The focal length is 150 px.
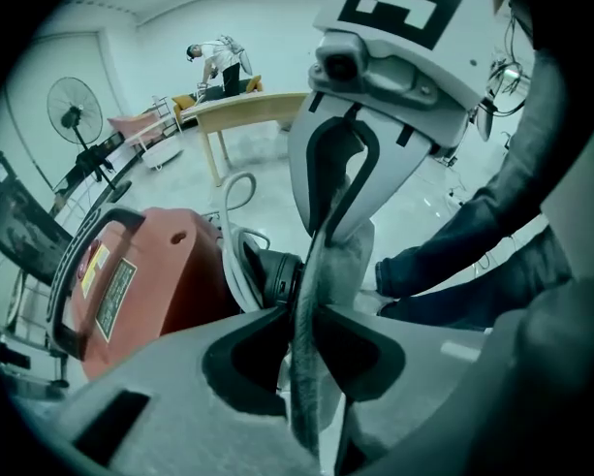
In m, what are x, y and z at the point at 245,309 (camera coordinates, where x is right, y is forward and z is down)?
(-0.040, 0.103, 0.055)

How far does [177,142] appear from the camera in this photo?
3.890 feet

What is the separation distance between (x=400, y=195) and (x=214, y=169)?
3.790 feet

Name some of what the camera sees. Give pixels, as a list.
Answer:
- dust bag (351, 265)

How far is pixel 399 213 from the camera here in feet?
2.238

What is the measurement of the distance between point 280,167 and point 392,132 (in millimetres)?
984

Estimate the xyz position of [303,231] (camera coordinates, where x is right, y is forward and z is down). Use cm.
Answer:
(3.0, 63.8, -3.0)

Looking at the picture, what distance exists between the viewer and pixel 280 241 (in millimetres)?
611

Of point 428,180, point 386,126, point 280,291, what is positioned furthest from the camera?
point 428,180

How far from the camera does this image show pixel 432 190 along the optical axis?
0.808m

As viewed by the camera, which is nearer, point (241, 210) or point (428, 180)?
point (241, 210)

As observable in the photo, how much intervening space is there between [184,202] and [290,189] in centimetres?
68.4

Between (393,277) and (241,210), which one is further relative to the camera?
(241,210)

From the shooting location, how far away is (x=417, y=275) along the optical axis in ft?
1.123

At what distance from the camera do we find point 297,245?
597 millimetres

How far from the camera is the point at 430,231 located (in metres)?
0.612

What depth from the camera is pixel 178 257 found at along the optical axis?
75mm

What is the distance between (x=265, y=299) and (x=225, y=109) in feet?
2.727
